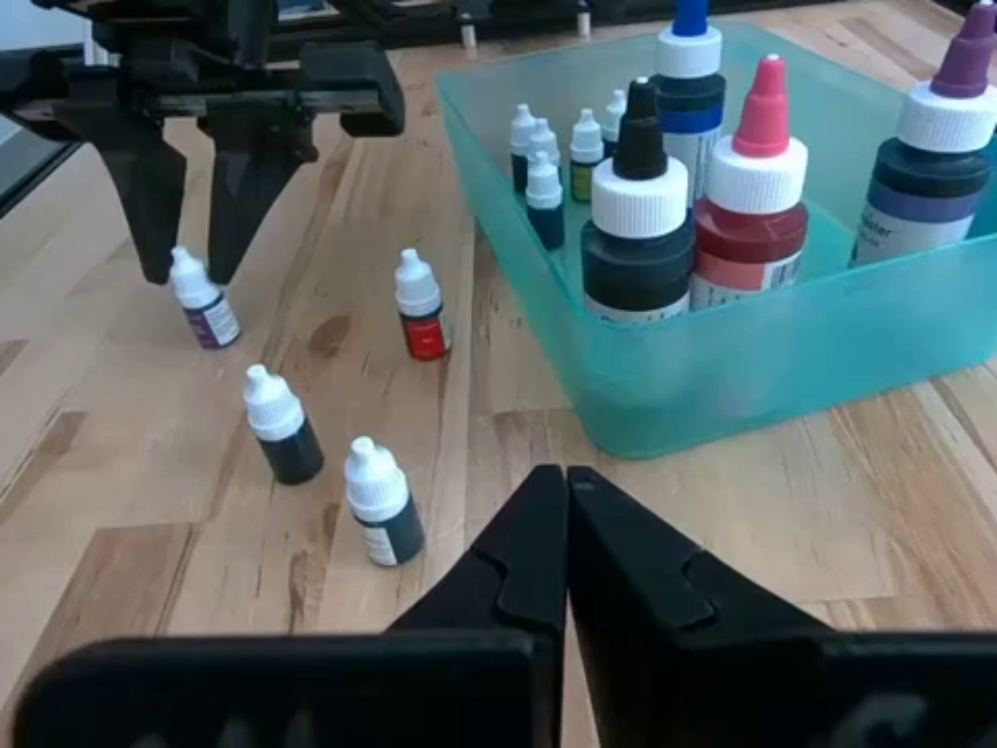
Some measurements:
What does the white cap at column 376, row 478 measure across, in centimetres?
approx. 1.7 cm
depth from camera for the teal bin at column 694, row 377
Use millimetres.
approx. 208 mm
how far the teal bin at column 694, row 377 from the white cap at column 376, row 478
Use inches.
approx. 3.9 in
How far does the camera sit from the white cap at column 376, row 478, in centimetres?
approx. 19.6 cm
